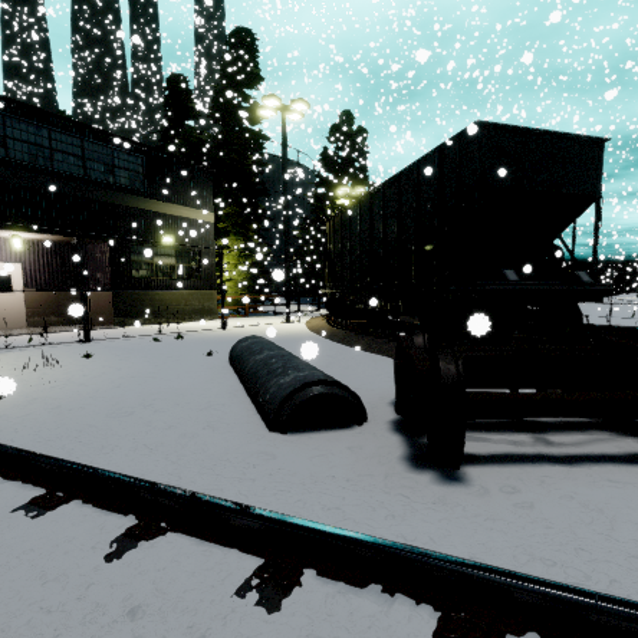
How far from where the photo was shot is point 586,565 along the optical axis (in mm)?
1937

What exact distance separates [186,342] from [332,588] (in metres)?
12.4

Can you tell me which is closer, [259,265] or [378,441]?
[378,441]

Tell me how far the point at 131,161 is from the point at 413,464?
21.1 m

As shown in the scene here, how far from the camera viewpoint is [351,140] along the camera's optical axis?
132 ft

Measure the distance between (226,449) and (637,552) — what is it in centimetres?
318

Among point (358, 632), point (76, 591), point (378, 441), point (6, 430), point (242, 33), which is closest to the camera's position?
point (358, 632)

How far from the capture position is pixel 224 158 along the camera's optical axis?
36432mm

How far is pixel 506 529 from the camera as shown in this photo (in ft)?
7.93

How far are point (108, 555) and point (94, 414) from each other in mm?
3608

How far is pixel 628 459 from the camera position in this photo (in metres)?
3.52

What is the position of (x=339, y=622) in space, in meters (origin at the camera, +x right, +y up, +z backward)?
(0.08, -1.18, -1.70)

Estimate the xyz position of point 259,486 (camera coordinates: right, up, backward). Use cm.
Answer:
(-39, -115, -313)

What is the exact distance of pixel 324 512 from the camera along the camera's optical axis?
2624mm

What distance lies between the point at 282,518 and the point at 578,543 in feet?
5.15

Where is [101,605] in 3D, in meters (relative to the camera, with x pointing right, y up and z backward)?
(-0.88, -1.18, -1.91)

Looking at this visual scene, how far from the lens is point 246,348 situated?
842 centimetres

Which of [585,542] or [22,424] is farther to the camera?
[22,424]

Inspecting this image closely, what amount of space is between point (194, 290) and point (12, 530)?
21.9 m

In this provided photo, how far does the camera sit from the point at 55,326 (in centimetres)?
2013

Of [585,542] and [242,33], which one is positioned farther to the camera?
[242,33]

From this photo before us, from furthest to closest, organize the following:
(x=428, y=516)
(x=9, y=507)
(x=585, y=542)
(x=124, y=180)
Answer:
(x=124, y=180) > (x=9, y=507) > (x=428, y=516) > (x=585, y=542)

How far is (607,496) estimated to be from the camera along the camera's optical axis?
9.34ft
